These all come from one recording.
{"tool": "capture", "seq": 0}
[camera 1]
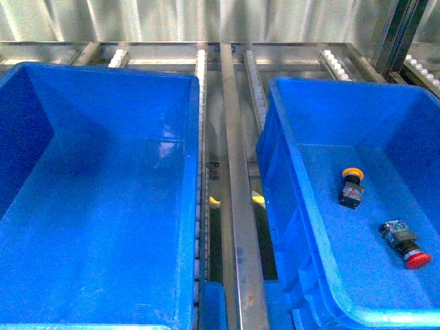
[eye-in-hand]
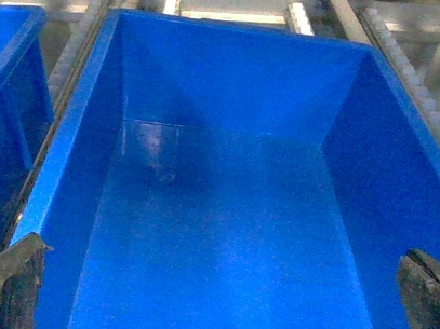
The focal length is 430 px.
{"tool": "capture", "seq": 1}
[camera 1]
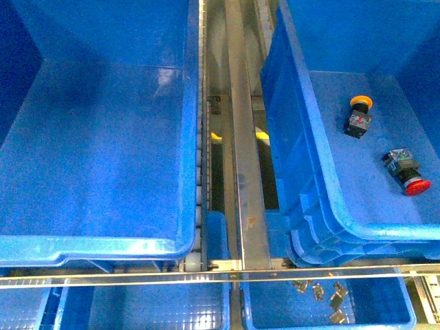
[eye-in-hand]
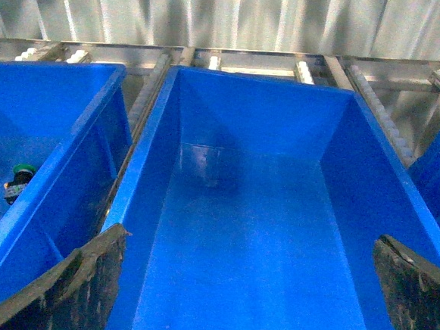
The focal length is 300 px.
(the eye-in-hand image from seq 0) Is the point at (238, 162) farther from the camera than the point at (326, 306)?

yes

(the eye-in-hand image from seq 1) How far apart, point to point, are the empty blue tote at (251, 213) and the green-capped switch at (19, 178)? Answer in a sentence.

The empty blue tote at (251, 213) and the green-capped switch at (19, 178) sit about 0.398 m from each other.

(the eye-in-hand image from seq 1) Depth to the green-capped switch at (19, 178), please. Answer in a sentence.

The range from the camera to the green-capped switch at (19, 178) is 0.504 m.

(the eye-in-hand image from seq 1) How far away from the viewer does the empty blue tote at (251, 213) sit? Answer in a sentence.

Measured from the camera, the empty blue tote at (251, 213) is 0.538 m away.

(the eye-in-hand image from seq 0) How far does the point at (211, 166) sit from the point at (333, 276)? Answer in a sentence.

The real-world distance between the point at (333, 276) and the point at (211, 166) is approximately 0.219 m.

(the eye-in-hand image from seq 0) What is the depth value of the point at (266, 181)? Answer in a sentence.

The range from the camera to the point at (266, 181) is 0.608 m.

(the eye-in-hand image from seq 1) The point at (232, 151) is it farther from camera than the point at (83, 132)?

yes

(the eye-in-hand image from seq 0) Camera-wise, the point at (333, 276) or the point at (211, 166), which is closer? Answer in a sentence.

Comparing the point at (333, 276) with the point at (211, 166), the nearer to the camera is the point at (333, 276).

